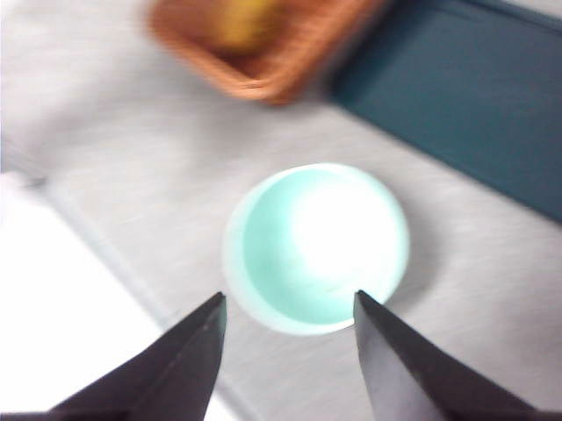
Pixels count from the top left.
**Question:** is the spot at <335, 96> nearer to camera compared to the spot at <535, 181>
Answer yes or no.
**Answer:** No

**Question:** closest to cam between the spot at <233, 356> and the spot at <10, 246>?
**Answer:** The spot at <233, 356>

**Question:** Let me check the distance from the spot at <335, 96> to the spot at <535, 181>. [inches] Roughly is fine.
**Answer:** Around 7 inches

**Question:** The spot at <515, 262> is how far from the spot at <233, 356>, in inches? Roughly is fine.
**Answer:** Around 9 inches

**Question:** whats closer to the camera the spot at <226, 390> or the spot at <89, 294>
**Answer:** The spot at <226, 390>

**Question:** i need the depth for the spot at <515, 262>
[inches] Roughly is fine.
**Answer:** Around 11 inches

